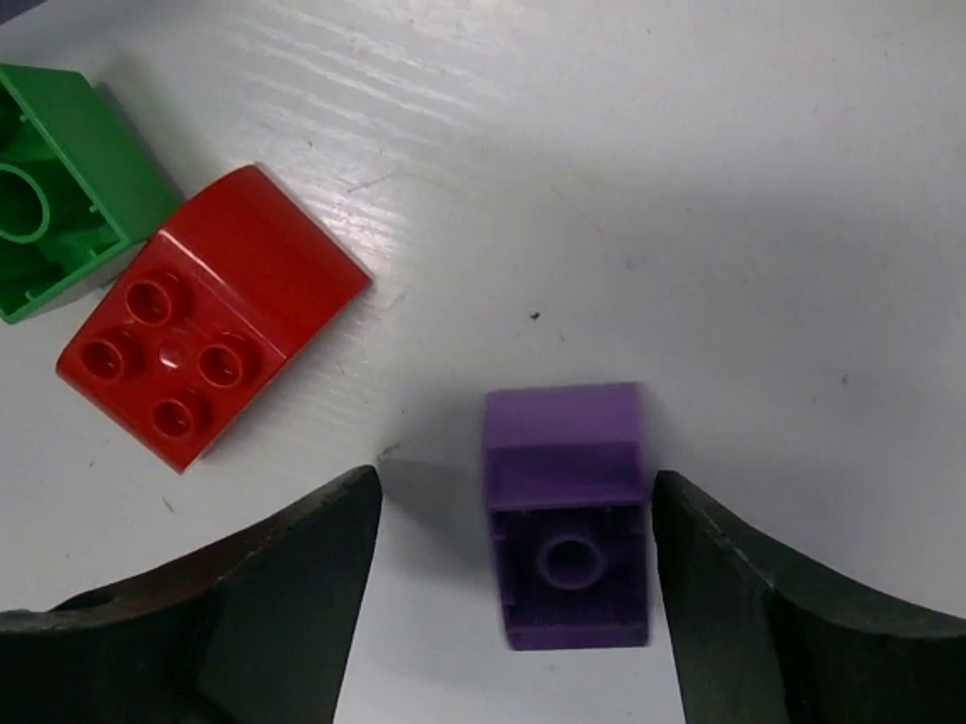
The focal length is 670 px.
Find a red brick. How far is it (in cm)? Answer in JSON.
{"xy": [212, 339], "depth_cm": 12.0}
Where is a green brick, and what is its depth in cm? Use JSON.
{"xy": [58, 185], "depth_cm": 11.2}
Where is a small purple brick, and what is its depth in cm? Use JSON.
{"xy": [566, 517], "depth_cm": 13.4}
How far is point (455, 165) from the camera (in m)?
0.126
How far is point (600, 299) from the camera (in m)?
0.135
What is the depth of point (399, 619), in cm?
17.2
